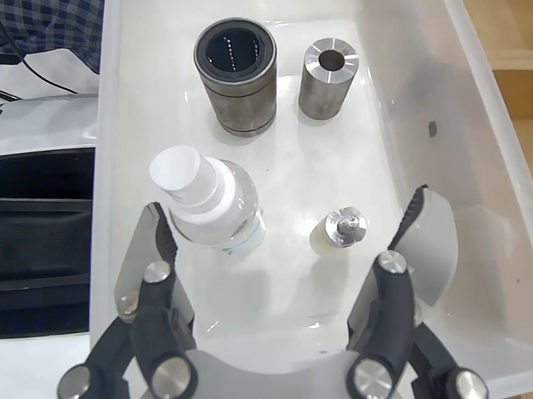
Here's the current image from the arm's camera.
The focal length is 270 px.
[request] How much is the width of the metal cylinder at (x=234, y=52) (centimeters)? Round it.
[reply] 5 cm
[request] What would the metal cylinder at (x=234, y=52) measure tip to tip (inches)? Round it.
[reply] 3 in
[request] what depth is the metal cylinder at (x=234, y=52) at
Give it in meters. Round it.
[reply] 0.19 m
